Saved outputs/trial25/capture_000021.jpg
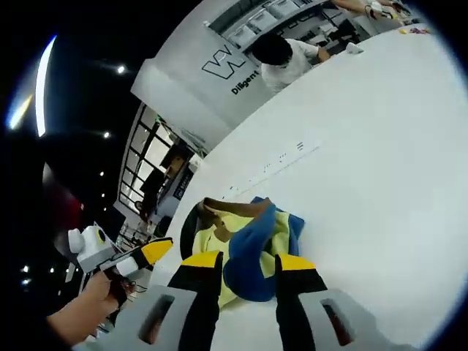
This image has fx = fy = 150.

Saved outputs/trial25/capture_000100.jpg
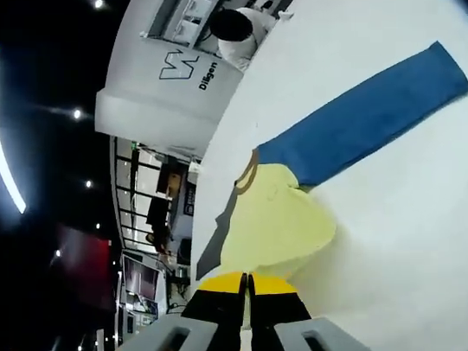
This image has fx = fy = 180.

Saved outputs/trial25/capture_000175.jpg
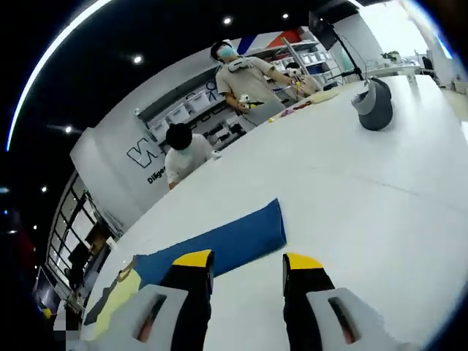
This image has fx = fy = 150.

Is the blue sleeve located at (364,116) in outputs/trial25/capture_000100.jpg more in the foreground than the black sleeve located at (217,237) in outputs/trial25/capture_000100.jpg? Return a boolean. True
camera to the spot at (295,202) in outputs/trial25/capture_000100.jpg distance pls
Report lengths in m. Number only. 0.269
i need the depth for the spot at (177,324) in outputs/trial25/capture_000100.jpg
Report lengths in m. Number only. 0.050
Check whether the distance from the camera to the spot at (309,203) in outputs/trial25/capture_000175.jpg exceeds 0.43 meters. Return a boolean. False
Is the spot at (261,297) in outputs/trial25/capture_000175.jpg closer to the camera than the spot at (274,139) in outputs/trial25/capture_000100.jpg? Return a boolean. True
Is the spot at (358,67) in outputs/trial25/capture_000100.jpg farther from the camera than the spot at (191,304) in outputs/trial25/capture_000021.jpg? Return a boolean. True
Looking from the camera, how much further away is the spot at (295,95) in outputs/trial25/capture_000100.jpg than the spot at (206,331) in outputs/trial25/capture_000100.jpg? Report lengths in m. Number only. 0.323
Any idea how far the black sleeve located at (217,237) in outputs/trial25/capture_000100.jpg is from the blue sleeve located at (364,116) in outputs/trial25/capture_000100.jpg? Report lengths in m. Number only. 0.527
